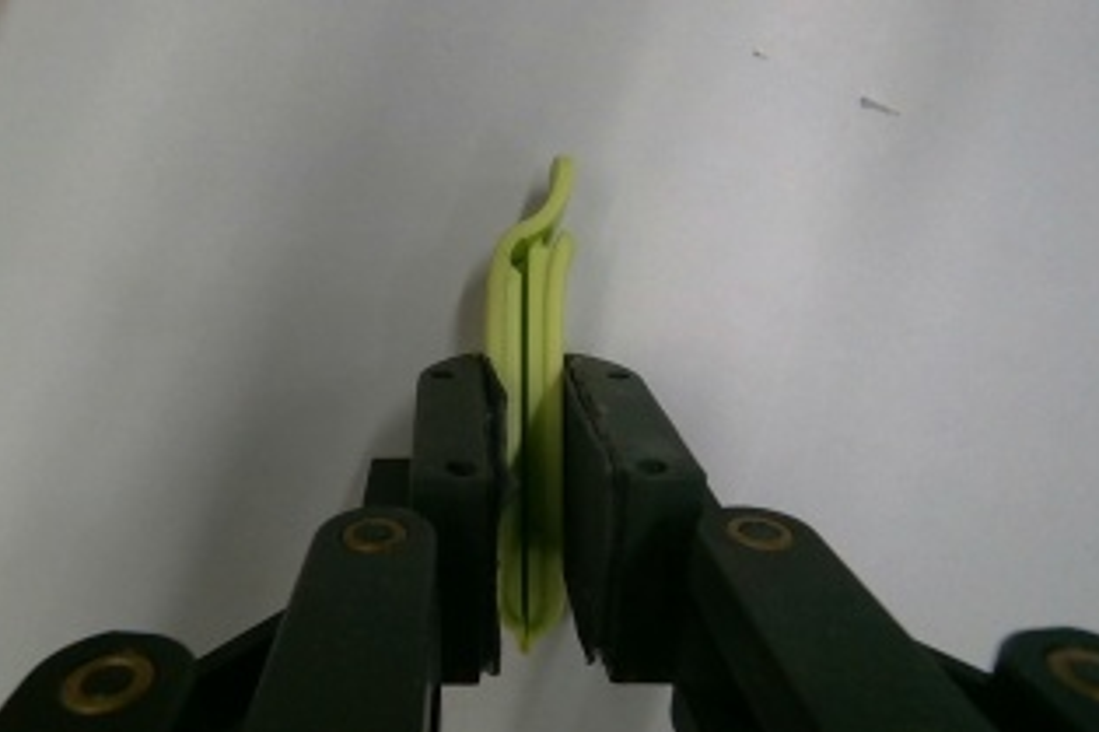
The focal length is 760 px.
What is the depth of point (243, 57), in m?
0.123
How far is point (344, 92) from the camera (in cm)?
12.1
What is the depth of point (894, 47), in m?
0.114
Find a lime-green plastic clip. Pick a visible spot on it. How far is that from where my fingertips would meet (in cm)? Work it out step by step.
Where the fingertips would meet: at (541, 464), depth: about 11.2 cm
Lime-green plastic clip: at (530, 253), depth: about 9.4 cm
Forward = object depth - fingertip depth = 9.4 - 11.2 = -1.8 cm
Right of the fingertips: about -0.3 cm
Down from the fingertips: about -2.7 cm
Distance = sqrt(forward^2 + right^2 + down^2) = sqrt((-1.8)^2 + (-0.3)^2 + (-2.7)^2) = 3.3 cm
